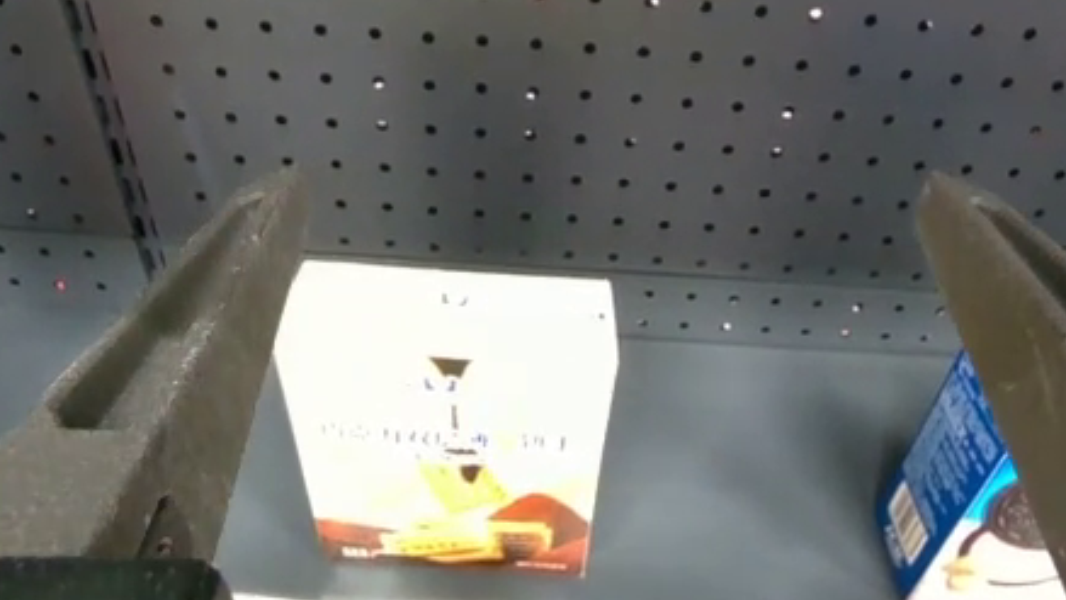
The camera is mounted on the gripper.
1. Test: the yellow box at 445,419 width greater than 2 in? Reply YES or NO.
YES
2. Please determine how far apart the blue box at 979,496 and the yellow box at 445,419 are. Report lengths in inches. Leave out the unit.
8.7
